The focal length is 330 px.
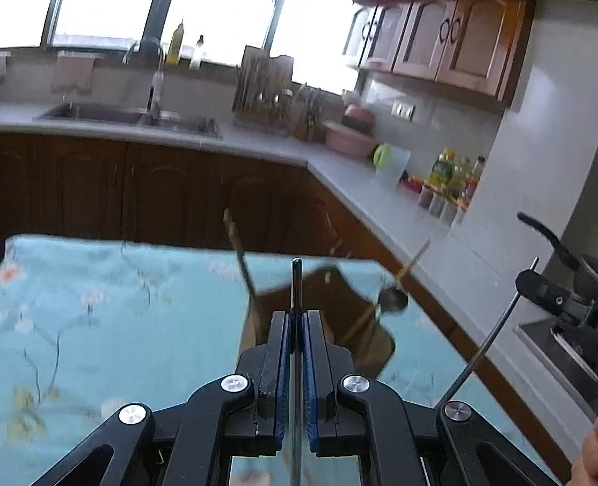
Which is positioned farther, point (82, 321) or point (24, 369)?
point (82, 321)

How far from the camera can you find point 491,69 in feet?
2.603

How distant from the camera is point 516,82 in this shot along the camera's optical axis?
2.491 feet

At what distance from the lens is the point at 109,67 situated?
4.281ft

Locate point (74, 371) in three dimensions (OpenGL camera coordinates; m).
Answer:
(-0.263, -0.154, -0.304)

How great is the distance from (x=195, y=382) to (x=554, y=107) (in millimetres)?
1032

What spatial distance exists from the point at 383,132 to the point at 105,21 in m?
1.721

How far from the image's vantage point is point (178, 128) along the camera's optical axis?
128.7 cm

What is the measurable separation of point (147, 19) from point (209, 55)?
0.430 m

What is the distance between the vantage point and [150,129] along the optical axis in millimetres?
1135

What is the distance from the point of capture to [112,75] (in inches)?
52.45

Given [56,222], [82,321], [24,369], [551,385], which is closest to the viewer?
[24,369]

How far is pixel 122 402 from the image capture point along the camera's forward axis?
0.987 ft

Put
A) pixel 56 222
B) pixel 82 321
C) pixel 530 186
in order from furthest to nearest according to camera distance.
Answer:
pixel 56 222
pixel 530 186
pixel 82 321

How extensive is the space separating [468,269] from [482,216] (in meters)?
0.224

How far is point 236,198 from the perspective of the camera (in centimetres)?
132.8

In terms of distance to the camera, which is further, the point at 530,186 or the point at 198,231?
the point at 198,231

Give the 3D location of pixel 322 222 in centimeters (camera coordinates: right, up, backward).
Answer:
(8.2, 7.2, -117.2)

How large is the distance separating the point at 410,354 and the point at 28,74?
6.660ft

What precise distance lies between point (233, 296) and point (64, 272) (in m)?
0.286

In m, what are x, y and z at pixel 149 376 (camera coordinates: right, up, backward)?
(-0.178, -0.161, -0.346)

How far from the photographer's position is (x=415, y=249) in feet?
2.596

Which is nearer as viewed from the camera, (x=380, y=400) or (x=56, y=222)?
(x=380, y=400)
